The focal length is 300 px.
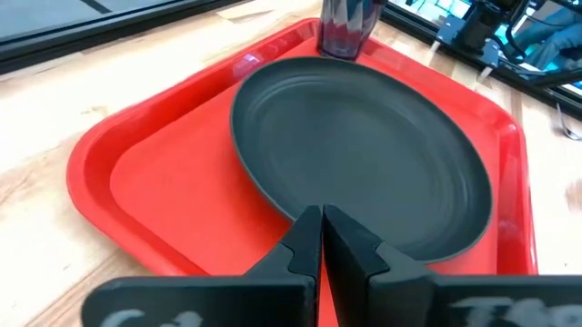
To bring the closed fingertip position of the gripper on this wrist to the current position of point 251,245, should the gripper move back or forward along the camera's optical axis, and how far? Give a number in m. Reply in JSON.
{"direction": "forward", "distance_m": 0.097}

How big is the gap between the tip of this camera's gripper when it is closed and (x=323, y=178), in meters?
0.149

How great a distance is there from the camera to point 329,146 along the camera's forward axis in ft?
0.936

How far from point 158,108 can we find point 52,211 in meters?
0.106

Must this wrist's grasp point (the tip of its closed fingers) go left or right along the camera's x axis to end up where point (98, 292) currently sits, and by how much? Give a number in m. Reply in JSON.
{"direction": "left", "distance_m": 0.034}

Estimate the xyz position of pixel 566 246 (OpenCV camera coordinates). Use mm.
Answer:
(277, 81, 297)

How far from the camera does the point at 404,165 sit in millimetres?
296

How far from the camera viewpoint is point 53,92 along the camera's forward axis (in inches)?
9.80

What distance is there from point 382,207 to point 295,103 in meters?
0.137

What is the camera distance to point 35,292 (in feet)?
0.518

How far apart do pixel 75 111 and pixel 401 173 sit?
29.6 cm

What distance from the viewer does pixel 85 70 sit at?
0.276 meters

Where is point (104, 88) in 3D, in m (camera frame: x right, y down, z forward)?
(-0.173, -0.072, 0.267)

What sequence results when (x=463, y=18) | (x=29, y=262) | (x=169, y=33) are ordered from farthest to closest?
(x=463, y=18), (x=169, y=33), (x=29, y=262)

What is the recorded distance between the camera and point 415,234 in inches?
9.59

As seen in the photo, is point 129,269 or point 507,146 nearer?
point 129,269

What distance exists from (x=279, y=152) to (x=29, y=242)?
0.179m

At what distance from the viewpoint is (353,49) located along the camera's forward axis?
0.414m

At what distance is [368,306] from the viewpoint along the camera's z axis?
0.193 feet

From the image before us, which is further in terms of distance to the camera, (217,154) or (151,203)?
(217,154)

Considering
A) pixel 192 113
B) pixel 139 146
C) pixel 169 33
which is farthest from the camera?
pixel 169 33

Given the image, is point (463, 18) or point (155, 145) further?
point (463, 18)

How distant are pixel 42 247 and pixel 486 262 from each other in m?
0.330

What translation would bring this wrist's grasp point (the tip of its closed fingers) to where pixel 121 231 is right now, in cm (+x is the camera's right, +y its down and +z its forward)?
(-10.9, 1.8, 5.8)

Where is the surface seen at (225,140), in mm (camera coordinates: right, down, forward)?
(-60, -24, 263)

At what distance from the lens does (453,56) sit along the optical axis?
0.552 metres

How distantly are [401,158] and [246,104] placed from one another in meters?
0.164
